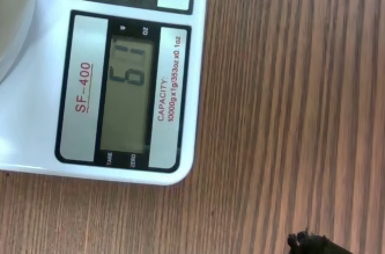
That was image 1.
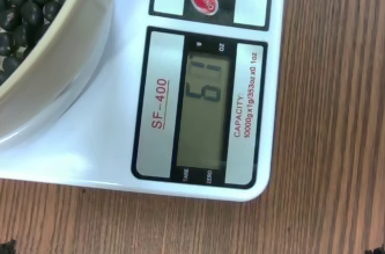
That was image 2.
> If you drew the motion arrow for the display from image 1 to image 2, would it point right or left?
right
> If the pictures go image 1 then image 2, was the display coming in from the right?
no
